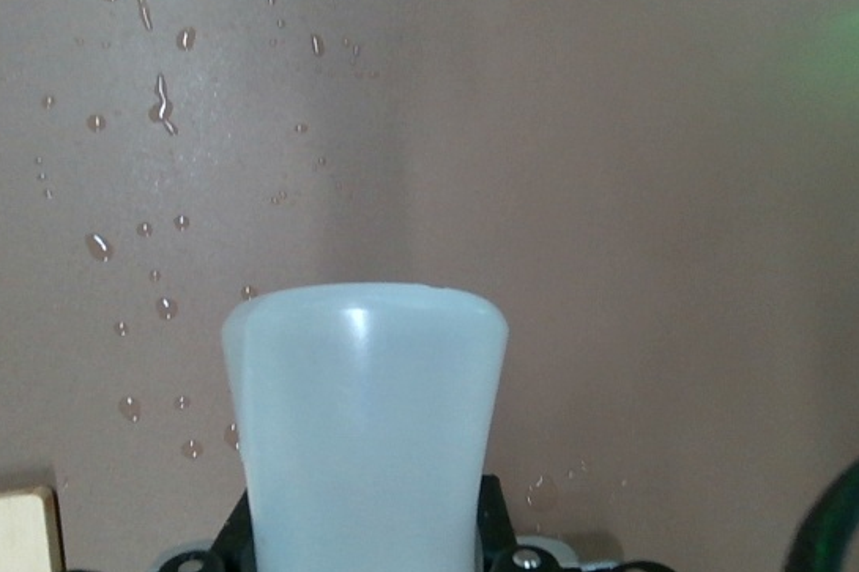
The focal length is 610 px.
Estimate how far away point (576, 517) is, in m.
0.41
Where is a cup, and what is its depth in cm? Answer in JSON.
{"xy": [364, 385], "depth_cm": 12.6}
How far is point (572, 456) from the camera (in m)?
0.41
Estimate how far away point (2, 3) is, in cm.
34.0
